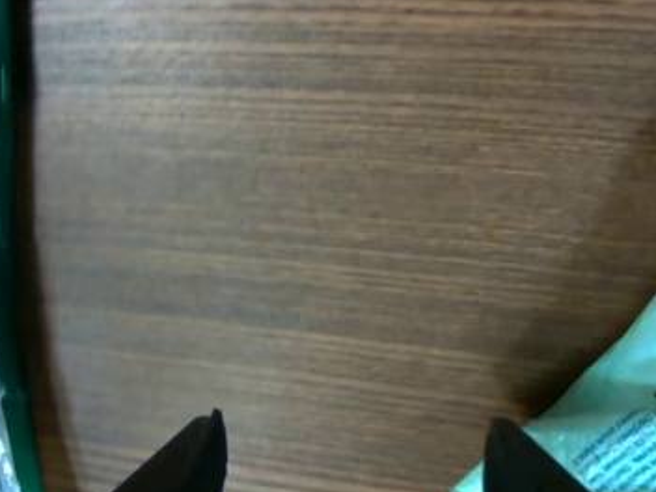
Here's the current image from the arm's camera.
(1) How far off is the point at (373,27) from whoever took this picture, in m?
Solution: approx. 0.139 meters
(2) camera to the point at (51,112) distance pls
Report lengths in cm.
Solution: approx. 16.5 centimeters
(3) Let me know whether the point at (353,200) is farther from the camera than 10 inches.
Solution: no
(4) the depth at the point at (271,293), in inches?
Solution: approx. 6.5 inches
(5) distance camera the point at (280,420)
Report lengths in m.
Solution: approx. 0.178 meters
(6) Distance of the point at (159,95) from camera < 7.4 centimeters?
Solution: no
